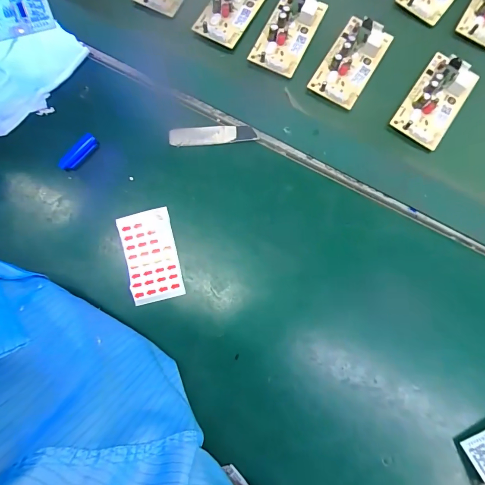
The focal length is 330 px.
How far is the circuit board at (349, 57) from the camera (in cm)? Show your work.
Opposite edges: (376, 21), (327, 100)
Real span across the line of sight ≈ 10.4 cm
Span in pixels = √((376 − 327)² + (100 − 21)²) = 93 px
Depth = focal length × real span ÷ span in pixels = 330 × 10.4 ÷ 93 = 36.9 cm
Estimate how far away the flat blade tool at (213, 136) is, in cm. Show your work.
Opposite edges: (168, 138), (255, 133)
Real span across the line of sight ≈ 9.4 cm
Span in pixels = √((255 − 168)² + (138 − 133)²) = 87 px
Depth = focal length × real span ÷ span in pixels = 330 × 9.4 ÷ 87 = 35.7 cm
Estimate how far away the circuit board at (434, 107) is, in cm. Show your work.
Opposite edges: (461, 58), (410, 138)
Real span across the line of sight ≈ 10.4 cm
Span in pixels = √((461 − 410)² + (138 − 58)²) = 95 px
Depth = focal length × real span ÷ span in pixels = 330 × 10.4 ÷ 95 = 36.1 cm
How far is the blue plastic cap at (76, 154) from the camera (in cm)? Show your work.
Opposite edges: (62, 169), (95, 137)
Real span across the line of sight ≈ 4.9 cm
Span in pixels = √((95 − 62)² + (169 − 137)²) = 46 px
Depth = focal length × real span ÷ span in pixels = 330 × 4.9 ÷ 46 = 35.2 cm
